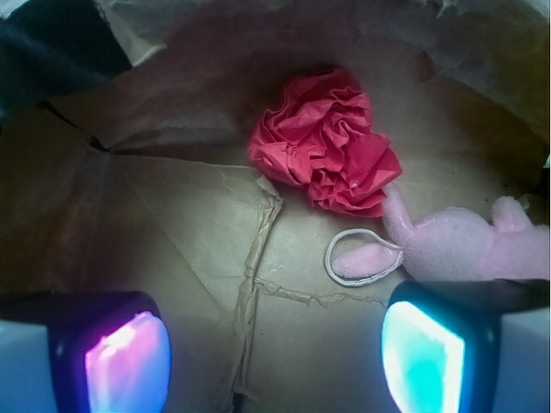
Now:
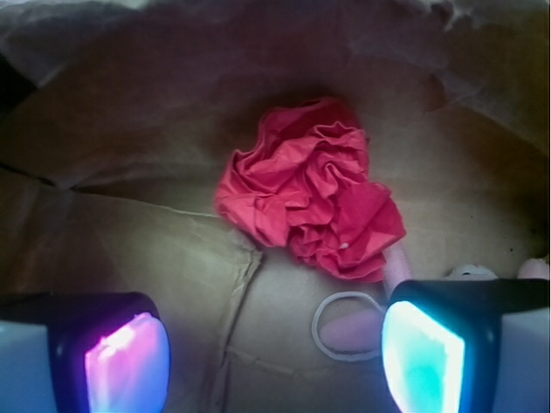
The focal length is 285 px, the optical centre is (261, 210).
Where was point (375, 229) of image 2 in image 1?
[379, 169]
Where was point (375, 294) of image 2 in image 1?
[377, 230]
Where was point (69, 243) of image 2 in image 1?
[109, 197]
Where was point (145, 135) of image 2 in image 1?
[183, 100]
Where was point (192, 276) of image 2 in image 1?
[222, 222]
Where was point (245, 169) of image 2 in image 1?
[274, 125]
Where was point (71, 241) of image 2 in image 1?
[111, 196]
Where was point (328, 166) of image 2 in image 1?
[340, 122]
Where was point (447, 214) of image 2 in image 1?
[433, 170]
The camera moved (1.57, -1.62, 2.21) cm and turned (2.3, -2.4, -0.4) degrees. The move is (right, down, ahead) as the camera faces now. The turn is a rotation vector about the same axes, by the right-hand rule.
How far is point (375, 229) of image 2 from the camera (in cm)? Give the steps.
Match in image 1: (379, 169)
Lens distortion: small
With the camera's turn undone = (379, 169) rotated by (-2.3, 2.4, 0.4) degrees = (393, 181)
Parallax in y = 181 - 229 = -48 px
Pixels from centre = 181 - 210 = -29 px
Depth = (focal length * move down - pixels from centre * move ahead) / parallax = (285 * (-1.62) - (-29) * 2.21) / (-48) = (-461.7 - (-64.09)) / (-48) = -397.61 / (-48) = 8.3 cm
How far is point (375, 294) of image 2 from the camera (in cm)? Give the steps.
Match in image 1: (377, 230)
Lens distortion: small
With the camera's turn undone = (377, 230) rotated by (-2.3, 2.4, 0.4) degrees = (391, 243)
Parallax in y = 243 - 294 = -51 px
Pixels from centre = 243 - 210 = 33 px
Depth = (focal length * move down - pixels from centre * move ahead) / parallax = (285 * (-1.62) - 33 * 2.21) / (-51) = (-461.7 - 72.93) / (-51) = -534.63 / (-51) = 10.5 cm
